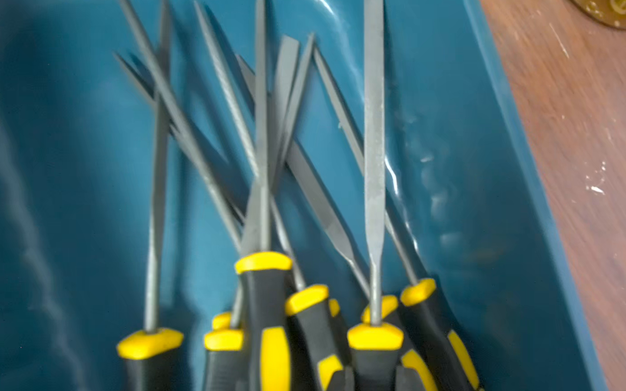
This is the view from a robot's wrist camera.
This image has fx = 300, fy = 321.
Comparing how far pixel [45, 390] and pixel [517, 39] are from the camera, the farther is pixel [517, 39].
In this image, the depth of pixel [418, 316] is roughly 119 millimeters.
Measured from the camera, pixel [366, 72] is 125 millimeters away.
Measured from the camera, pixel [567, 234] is 166 millimeters away.
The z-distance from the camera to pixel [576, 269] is 163 millimeters.
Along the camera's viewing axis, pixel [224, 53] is 141 millimeters out.
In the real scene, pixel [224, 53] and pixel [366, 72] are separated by 63 millimeters, point to point.
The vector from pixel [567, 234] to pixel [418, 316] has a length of 126 millimeters.
